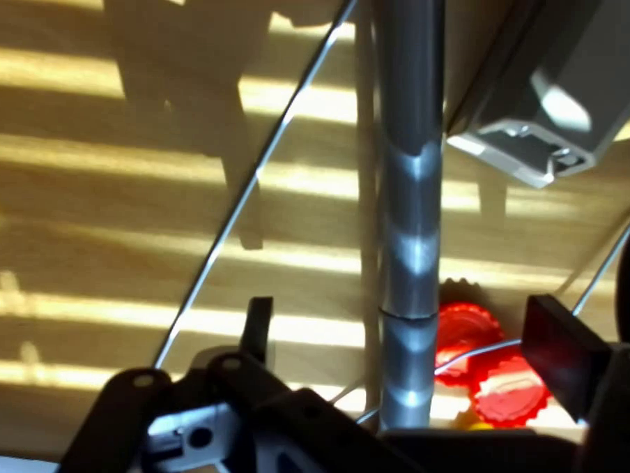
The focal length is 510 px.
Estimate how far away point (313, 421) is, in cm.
9.0
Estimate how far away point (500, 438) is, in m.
0.10
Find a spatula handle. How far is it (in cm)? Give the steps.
Pixel: (411, 209)
Edges: (381, 215), (440, 215)
Apparent size = 440 - 381 = 59 px
Actual size ~ 1.7 cm
Depth = focal length * actual size / apparent size = 510 * 1.7 / 59 = 14.7 cm
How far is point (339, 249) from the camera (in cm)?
17.8
